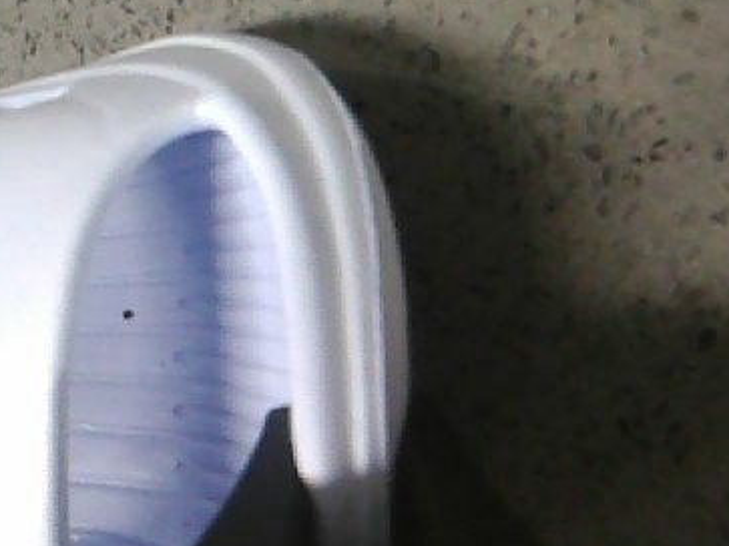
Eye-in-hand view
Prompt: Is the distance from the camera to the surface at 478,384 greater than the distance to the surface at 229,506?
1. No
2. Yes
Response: 2

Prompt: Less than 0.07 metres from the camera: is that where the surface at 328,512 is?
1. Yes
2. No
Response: 2

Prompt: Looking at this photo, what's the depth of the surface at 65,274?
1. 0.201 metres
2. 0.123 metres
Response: 2

